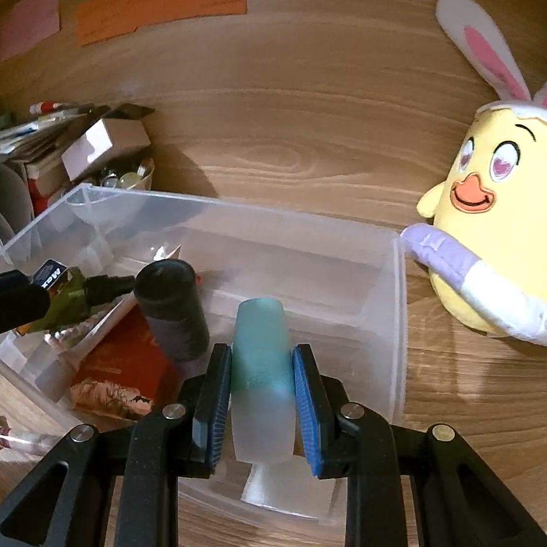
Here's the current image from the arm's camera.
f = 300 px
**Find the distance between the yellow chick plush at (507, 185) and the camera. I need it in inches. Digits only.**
5.1

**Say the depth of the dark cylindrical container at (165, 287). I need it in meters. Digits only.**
0.112

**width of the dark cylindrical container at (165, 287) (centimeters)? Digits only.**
2.3

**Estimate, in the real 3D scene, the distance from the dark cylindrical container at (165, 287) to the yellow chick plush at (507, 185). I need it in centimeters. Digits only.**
19.5

